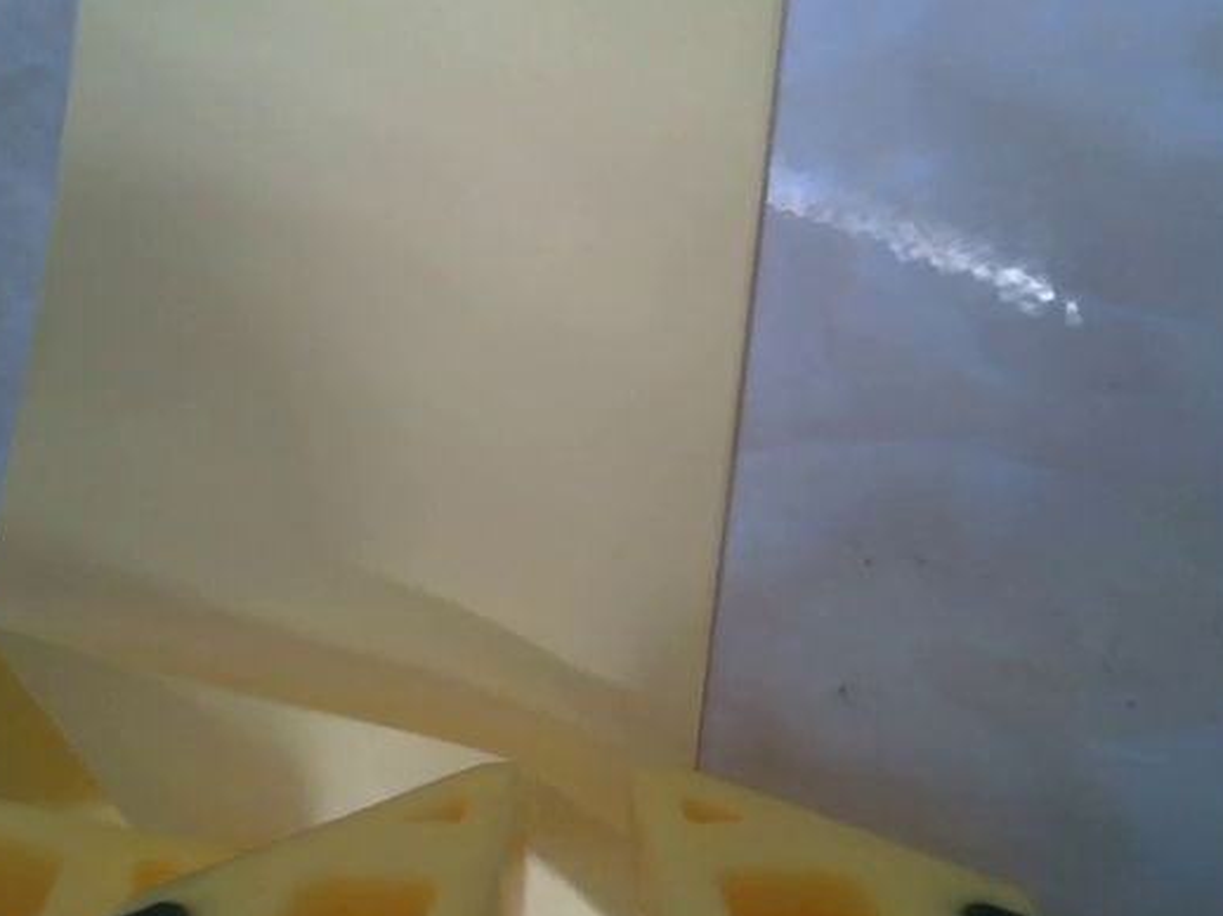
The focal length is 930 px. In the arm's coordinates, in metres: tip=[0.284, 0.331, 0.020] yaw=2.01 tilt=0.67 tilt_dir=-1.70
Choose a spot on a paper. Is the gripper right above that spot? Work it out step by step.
Paper: pixel (371, 452)
Spot straight below the gripper: (624, 775)
Error right in the image ≈ -0.033 m
Error up in the image ≈ 0.033 m
Image right, in the arm's axes = (cos(yaw), sin(yaw)) = (cos(2.01), sin(2.01)) = (-0.425, 0.905)
Image up, in the arm's axes = (-sin(yaw), cos(yaw)) = (-0.905, -0.425)
Move = error right × image right + error up × image up = -0.033 × (-0.425, 0.905) + 0.033 × (-0.905, -0.425) = (-0.016, -0.044) m
Target = tip + move = (0.284, 0.331) + (-0.016, -0.044) = (0.268, 0.287) m
Distance to move = √((-0.016)² + (-0.044)²) = 0.047 m
Lined up (within 0.02 m)? 0.047 ≥ 0.02, so no
